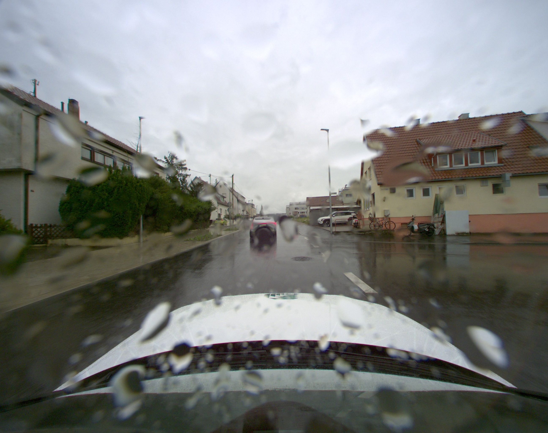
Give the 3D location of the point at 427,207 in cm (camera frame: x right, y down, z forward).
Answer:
(1094, -54, 1501)

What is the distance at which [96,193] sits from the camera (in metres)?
10.9

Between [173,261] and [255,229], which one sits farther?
[173,261]

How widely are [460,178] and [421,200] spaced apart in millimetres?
2792

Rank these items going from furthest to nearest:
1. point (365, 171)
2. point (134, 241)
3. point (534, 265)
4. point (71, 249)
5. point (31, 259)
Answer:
point (365, 171)
point (534, 265)
point (134, 241)
point (71, 249)
point (31, 259)

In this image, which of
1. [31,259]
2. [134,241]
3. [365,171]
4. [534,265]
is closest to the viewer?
[31,259]

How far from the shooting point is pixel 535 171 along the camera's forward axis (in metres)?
13.4

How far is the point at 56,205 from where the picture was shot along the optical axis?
11520mm

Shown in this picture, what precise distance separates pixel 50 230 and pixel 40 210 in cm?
143

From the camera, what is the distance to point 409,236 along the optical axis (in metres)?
13.2

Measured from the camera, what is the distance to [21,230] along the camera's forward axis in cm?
710

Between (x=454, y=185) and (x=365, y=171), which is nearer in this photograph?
(x=454, y=185)

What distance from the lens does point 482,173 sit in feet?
46.0

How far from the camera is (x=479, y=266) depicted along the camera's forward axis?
14.1 m

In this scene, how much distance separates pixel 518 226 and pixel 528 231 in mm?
524

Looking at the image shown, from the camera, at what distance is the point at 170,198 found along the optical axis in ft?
52.0

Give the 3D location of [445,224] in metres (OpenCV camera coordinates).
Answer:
(11.25, 0.59, 13.77)

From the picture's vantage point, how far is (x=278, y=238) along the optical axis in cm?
1432

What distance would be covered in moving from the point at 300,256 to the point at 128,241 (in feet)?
35.1

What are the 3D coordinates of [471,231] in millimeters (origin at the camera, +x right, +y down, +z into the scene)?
(13431, 1121, 14241)

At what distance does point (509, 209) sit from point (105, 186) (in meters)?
25.2

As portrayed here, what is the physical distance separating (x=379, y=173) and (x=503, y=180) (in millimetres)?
7588

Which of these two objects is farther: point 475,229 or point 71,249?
point 475,229
